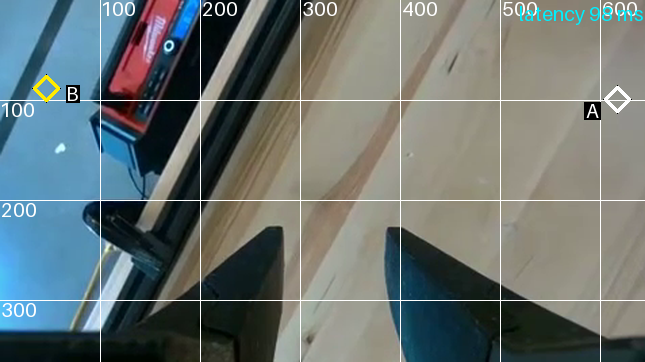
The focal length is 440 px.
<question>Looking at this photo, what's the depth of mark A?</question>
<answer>9.9 in</answer>
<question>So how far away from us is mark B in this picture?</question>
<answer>60.0 in</answer>
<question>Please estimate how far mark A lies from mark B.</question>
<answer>69.0 in</answer>
